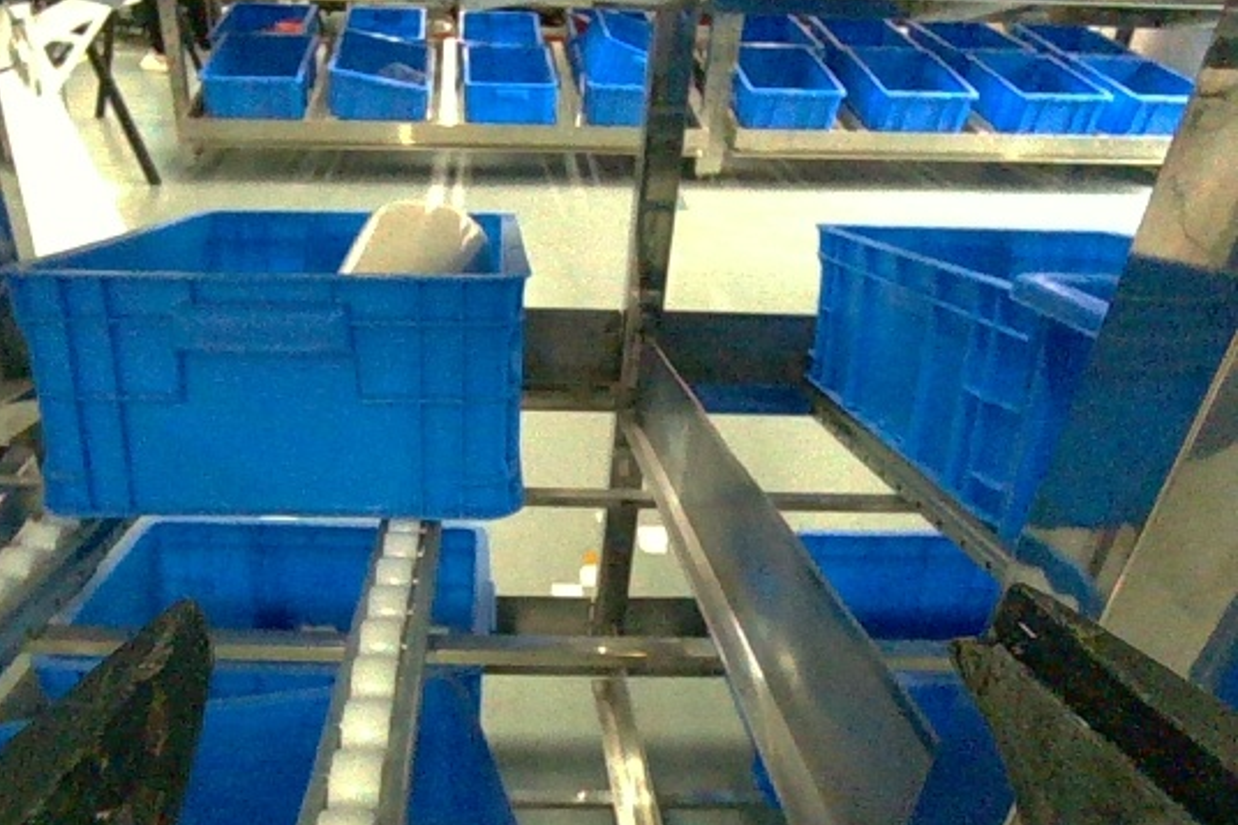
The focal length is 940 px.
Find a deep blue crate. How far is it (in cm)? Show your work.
Pixel: (271, 368)
Edge pixels: (30, 362), (522, 366)
Apparent size = sqrt((522 - 30)^2 + (366 - 362)^2) = 492 px
Real size: about 30.1 cm
Depth = focal length * real size / apparent size = 940 * 30.1 / 492 = 57.5 cm
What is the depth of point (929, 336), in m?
0.710
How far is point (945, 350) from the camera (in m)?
0.682
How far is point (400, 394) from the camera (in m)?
0.579
